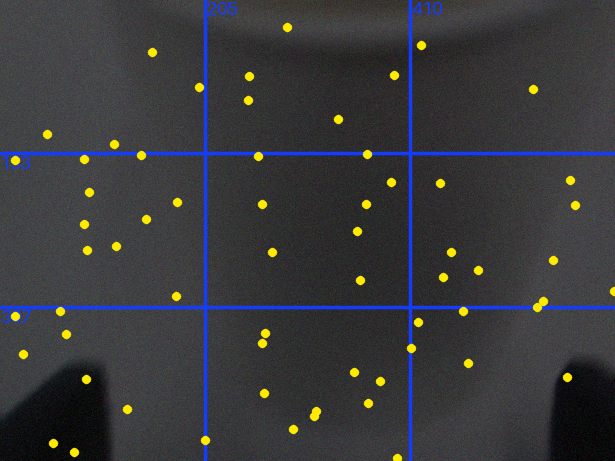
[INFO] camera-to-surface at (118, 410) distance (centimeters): 14.3
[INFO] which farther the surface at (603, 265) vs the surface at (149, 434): surface at (603, 265)
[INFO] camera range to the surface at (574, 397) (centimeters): 10.7
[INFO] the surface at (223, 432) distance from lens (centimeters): 14.1
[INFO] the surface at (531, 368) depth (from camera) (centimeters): 15.3
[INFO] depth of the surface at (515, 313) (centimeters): 16.1
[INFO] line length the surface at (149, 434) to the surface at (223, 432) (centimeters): 1.2
